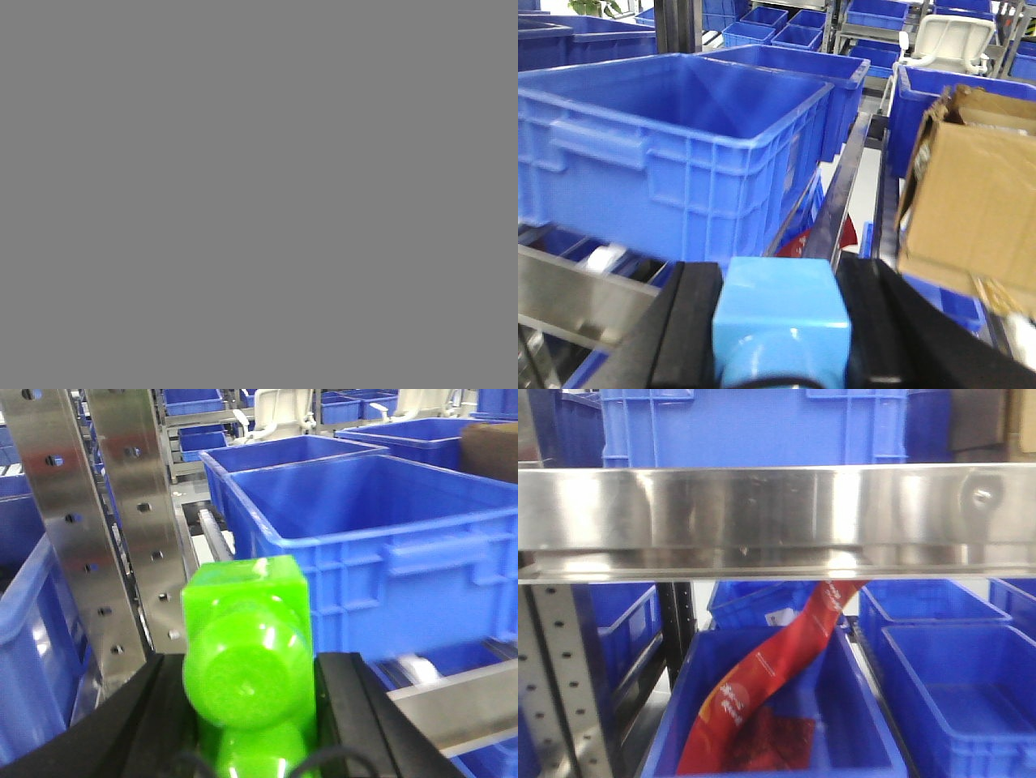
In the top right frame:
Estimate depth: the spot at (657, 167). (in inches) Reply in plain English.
Roughly 15.4 in from the viewpoint.
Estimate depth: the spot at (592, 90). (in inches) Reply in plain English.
Roughly 22.4 in from the viewpoint.
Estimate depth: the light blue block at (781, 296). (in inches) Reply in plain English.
Roughly 3.8 in from the viewpoint.
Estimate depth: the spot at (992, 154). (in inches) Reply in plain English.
Roughly 15.9 in from the viewpoint.
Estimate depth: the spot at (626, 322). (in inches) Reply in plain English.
Roughly 16.2 in from the viewpoint.
